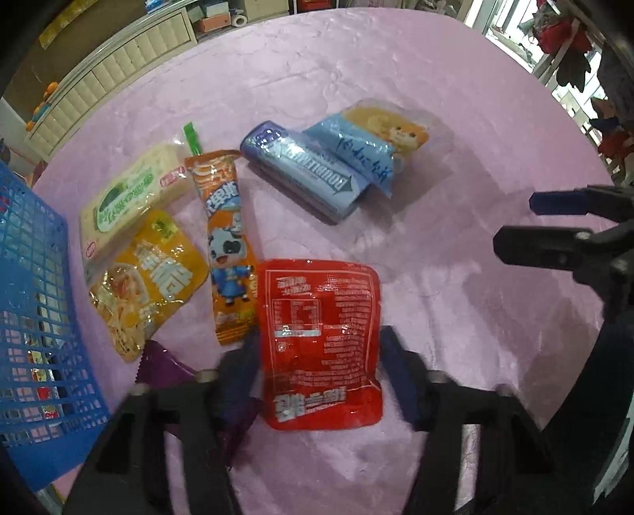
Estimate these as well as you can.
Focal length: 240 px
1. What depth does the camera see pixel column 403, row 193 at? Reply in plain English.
Looking through the camera, pixel column 403, row 193 is about 11.6 cm away.
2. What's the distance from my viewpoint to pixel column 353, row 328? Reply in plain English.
From where the picture was taken, pixel column 353, row 328 is about 9.3 cm away.
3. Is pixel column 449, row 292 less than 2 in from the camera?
no
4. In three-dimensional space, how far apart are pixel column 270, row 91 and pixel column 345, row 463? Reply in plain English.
A straight line from pixel column 270, row 91 to pixel column 345, row 463 would be 22.5 cm long.
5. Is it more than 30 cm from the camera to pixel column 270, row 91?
no
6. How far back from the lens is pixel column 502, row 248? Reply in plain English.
Measured from the camera, pixel column 502, row 248 is 7.4 cm away.
